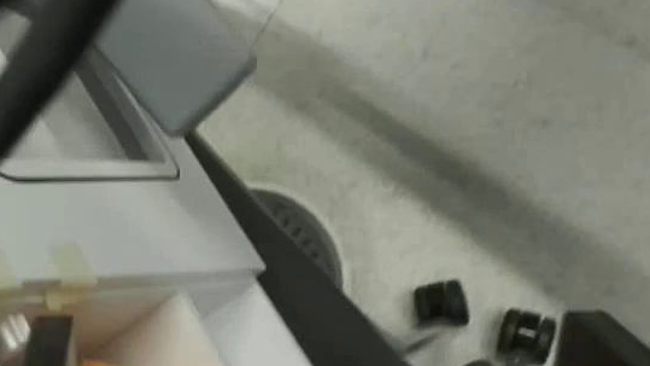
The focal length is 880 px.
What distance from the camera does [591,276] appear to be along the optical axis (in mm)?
992

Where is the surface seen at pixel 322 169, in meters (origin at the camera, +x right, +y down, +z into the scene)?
(-0.005, -0.015, 1.074)

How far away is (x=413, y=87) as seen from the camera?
1.06m

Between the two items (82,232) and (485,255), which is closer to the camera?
(82,232)

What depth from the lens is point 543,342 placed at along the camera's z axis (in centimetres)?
97.3

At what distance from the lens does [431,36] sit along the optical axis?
1.06 m

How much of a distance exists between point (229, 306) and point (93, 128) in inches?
5.51

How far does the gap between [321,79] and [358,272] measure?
23.5 cm

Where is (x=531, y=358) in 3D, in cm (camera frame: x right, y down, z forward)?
(21.3, 18.6, 97.9)

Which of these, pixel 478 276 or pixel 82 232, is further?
pixel 478 276

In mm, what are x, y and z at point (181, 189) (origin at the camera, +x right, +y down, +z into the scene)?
(-78, 3, 480)

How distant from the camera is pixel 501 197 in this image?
3.356 ft

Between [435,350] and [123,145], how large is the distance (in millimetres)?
639

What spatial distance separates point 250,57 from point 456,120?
2.208 ft

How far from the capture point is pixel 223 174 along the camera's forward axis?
0.60m

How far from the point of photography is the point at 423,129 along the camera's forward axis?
1051mm

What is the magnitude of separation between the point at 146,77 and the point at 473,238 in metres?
0.68

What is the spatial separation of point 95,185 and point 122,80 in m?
0.05

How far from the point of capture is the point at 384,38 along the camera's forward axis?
1.07 m

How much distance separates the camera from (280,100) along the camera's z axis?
1095mm
